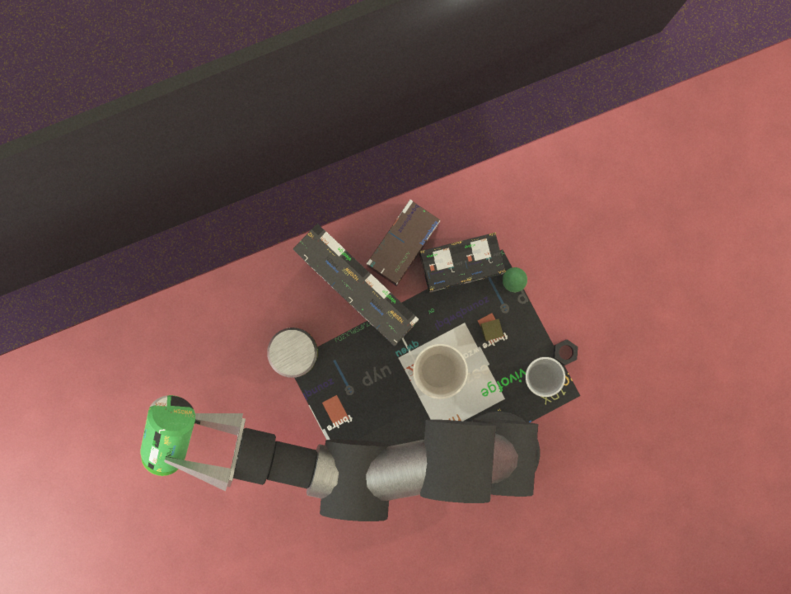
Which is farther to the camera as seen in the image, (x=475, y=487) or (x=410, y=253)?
(x=410, y=253)

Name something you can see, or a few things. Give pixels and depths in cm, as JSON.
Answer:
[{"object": "box", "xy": [461, 262], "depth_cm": 215.3}, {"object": "ball", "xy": [515, 280], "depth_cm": 218.2}]

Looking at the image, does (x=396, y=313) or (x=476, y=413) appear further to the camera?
(x=476, y=413)

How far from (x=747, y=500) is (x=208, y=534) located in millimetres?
927

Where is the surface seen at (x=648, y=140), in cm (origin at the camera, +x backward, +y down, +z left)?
(-223.6, -27.1, -44.0)

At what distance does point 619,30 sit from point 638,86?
0.26 metres

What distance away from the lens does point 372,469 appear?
6.423 feet

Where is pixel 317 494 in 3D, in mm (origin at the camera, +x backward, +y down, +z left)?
(-1979, 303, 120)

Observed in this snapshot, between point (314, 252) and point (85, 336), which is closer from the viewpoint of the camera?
point (314, 252)

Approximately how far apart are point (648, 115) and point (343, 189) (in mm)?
993

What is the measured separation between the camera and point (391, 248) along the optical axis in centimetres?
215.8

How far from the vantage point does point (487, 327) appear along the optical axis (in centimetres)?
219.0

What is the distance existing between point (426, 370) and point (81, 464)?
61.5 centimetres

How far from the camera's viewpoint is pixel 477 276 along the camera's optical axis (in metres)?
2.15

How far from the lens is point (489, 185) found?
2232 millimetres

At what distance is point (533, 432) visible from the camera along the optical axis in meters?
2.07

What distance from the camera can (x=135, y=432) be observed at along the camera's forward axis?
2.21 metres

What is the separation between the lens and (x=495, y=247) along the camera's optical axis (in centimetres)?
215.4
